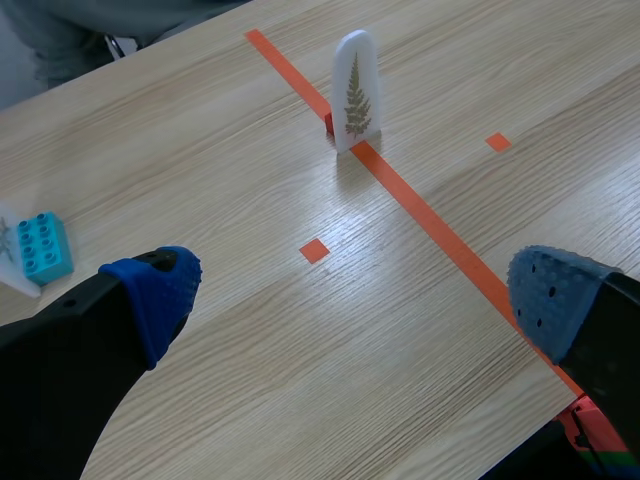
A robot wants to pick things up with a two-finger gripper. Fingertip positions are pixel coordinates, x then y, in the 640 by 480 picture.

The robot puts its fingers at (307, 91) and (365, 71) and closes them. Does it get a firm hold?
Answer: No

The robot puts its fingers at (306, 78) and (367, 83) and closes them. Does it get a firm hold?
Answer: No

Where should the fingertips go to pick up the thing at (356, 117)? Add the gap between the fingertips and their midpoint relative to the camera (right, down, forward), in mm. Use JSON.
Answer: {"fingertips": [[316, 95], [390, 46]], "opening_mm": 86, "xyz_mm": [27, -153, 337]}

